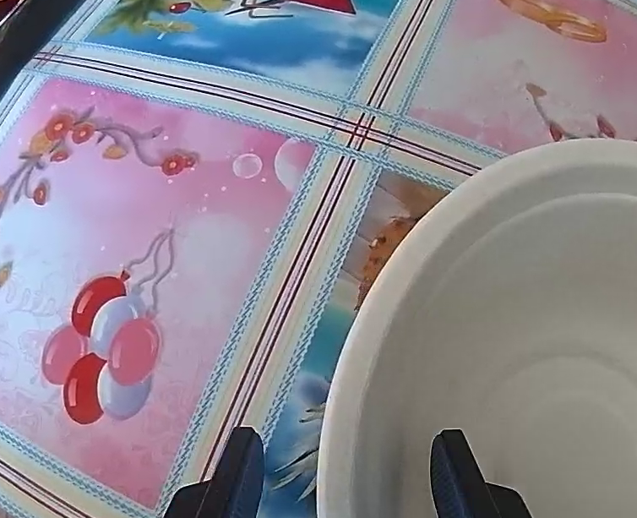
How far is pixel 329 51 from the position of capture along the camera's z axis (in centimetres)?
18.9

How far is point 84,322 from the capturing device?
0.149 metres

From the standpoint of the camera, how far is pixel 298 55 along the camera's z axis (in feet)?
0.619

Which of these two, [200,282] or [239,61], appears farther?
[239,61]

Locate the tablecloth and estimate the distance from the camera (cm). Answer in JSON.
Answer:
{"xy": [149, 242], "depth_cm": 15.9}

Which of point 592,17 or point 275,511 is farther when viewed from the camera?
point 592,17

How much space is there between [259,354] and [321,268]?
0.031 metres

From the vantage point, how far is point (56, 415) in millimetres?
138

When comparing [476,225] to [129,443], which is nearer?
[476,225]

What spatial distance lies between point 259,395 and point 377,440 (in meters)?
0.054

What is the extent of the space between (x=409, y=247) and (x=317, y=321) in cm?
5.5

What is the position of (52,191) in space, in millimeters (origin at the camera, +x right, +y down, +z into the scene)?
(-94, -26, 168)

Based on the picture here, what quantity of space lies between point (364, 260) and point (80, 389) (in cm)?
9.4

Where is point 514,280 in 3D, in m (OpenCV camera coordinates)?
(0.048, 0.005, 0.122)

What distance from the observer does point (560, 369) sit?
0.134 meters

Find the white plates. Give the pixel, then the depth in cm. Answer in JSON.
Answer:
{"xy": [588, 377], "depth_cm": 13.4}

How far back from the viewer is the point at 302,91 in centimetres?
18.1

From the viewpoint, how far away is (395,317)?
0.095 metres

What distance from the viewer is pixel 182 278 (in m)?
0.154
